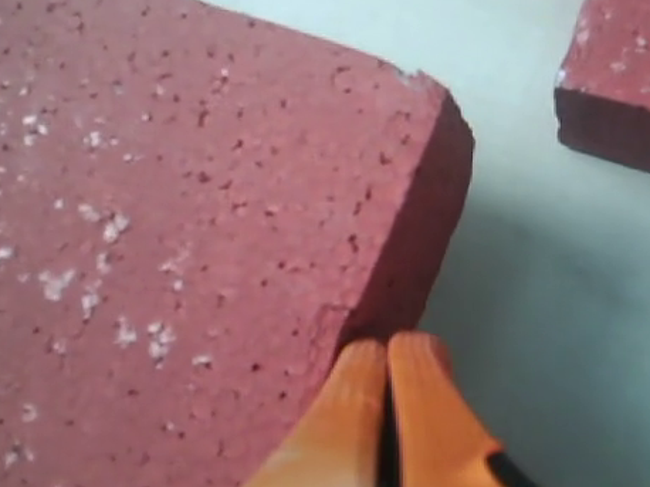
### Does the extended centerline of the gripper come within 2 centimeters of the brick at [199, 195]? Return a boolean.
False

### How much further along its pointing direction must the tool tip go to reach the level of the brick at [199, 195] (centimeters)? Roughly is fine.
Roughly 2 centimeters

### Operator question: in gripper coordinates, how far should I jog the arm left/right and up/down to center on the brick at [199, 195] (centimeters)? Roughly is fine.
Left 3 centimeters; up 3 centimeters

